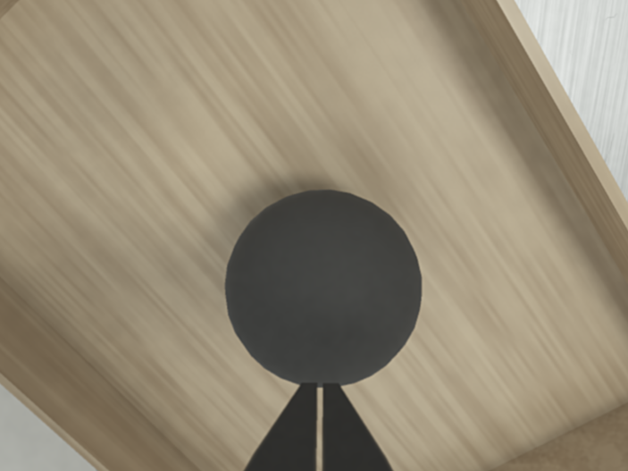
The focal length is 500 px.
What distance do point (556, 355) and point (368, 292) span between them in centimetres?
11.9

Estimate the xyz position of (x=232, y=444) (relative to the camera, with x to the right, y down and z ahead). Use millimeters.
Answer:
(-38, 98, 234)

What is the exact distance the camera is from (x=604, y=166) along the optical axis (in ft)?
0.49

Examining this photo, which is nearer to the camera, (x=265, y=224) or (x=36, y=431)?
(x=265, y=224)

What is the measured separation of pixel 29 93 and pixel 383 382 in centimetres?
18.0

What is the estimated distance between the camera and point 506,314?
205 millimetres

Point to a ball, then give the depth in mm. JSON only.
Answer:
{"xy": [323, 288], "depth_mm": 135}

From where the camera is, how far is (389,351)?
0.15 m

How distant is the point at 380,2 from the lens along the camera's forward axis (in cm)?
16.6

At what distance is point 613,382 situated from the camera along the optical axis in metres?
0.21

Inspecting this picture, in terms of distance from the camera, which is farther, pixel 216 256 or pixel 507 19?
pixel 216 256

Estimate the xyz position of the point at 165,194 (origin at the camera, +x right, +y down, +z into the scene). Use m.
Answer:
(-0.057, -0.016, 0.192)

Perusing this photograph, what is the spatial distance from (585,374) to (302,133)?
157 millimetres

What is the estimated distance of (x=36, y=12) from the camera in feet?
0.56

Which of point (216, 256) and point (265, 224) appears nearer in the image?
point (265, 224)

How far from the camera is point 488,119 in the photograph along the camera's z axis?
0.584ft

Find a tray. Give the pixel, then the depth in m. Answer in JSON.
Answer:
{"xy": [255, 121], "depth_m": 0.181}

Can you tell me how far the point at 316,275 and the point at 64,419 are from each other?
5.05 inches

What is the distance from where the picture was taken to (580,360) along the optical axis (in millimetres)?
212
